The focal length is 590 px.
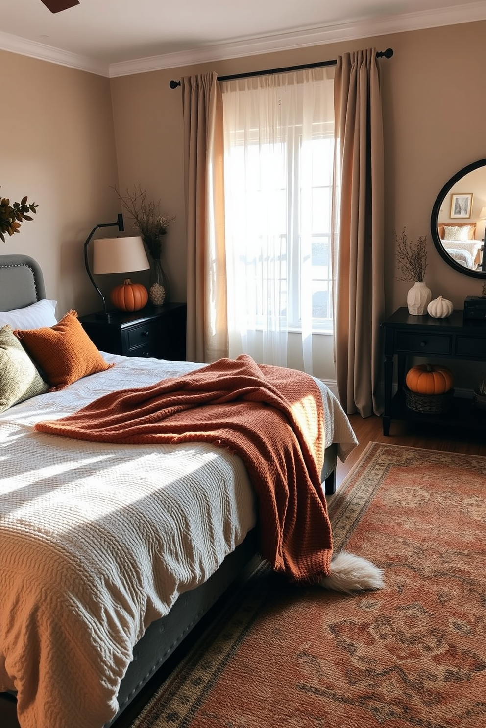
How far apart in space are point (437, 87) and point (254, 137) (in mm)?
1301

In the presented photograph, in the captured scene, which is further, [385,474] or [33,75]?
[33,75]

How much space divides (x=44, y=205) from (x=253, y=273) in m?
1.60

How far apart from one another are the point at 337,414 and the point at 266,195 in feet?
6.91

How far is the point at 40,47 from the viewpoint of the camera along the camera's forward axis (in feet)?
13.3

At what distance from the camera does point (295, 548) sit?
2.34 metres

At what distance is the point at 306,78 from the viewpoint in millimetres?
4113

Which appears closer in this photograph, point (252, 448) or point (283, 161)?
point (252, 448)

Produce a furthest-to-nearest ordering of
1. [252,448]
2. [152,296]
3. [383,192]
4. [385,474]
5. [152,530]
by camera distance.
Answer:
[152,296] > [383,192] > [385,474] > [252,448] > [152,530]

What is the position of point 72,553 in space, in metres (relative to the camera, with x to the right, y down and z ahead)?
(-0.43, 0.48, 1.49)

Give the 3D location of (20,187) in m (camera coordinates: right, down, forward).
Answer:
(-1.52, -1.21, 4.04)

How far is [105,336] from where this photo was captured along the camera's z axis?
14.0 ft

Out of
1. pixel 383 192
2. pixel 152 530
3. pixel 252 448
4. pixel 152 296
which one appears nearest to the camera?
pixel 152 530

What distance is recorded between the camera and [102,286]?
4910mm

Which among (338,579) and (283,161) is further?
(283,161)

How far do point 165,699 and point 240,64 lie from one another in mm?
4112

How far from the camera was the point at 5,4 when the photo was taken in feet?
10.9

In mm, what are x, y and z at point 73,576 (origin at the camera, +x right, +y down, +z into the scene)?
(-414, 519, 1440)

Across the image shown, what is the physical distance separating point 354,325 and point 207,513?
2587 millimetres

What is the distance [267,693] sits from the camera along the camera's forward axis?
1.83 m

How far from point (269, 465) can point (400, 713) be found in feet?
2.84

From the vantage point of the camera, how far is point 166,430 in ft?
7.26

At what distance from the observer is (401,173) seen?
13.3 feet
